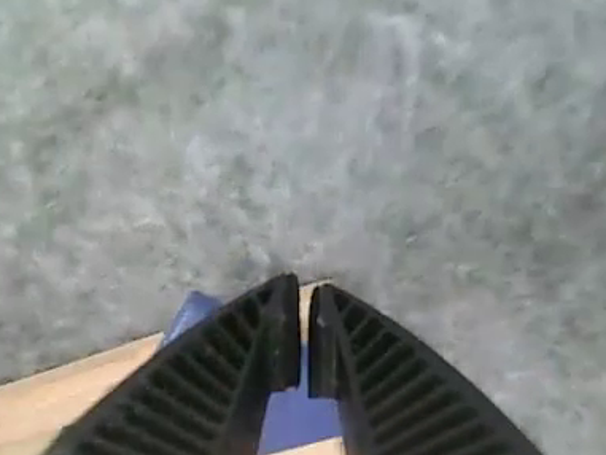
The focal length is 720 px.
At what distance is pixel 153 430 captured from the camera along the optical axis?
93mm

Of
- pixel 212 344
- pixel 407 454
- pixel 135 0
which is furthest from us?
pixel 135 0

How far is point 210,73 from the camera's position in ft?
0.47

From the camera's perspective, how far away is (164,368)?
0.339 feet

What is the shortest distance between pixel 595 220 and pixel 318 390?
2.82 inches

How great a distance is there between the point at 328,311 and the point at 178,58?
0.06 m

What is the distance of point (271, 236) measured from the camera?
15.2 centimetres

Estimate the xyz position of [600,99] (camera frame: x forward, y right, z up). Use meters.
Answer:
(0.143, 0.061, 0.026)

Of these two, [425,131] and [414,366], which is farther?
[425,131]

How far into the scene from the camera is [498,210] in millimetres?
149

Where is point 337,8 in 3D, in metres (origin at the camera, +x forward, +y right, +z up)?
(0.140, 0.007, 0.043)

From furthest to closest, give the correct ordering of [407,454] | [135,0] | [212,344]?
[135,0] > [212,344] > [407,454]

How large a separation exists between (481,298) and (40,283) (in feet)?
0.30

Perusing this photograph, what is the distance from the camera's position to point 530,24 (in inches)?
5.51

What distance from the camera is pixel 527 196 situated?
0.15 meters

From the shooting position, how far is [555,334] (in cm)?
15.6

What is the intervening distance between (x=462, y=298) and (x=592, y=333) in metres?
0.03

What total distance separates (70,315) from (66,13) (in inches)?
2.44

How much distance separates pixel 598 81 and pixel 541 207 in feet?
0.09

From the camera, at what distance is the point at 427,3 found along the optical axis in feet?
0.46

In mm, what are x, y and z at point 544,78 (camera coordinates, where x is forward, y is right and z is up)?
(142, 49, 30)

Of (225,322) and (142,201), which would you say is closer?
(225,322)
